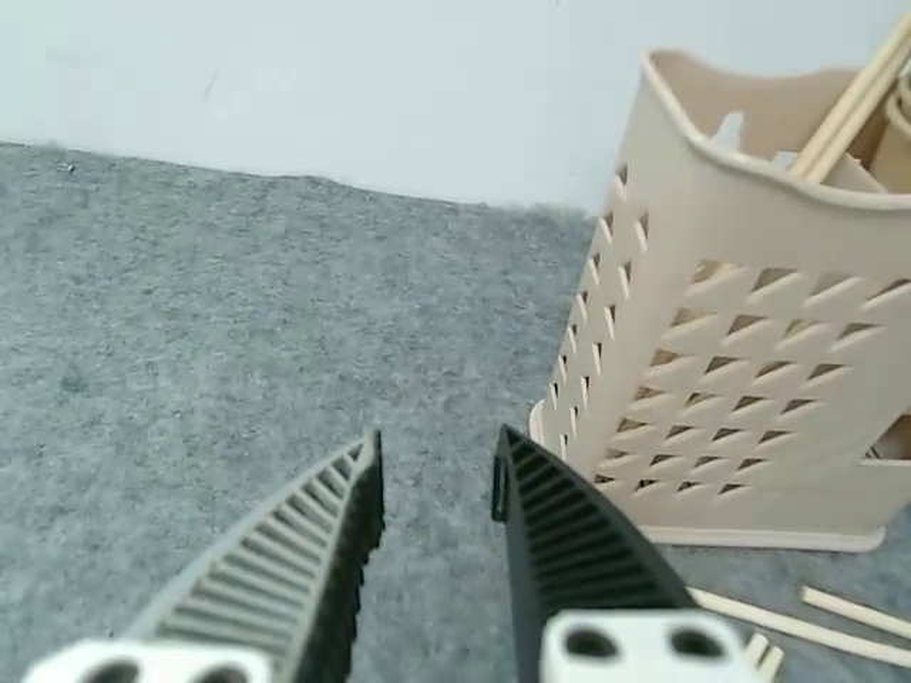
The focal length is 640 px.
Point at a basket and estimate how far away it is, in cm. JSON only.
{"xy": [740, 355], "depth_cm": 19.5}
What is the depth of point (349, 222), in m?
0.39
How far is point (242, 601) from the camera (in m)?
0.08
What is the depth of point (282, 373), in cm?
29.4
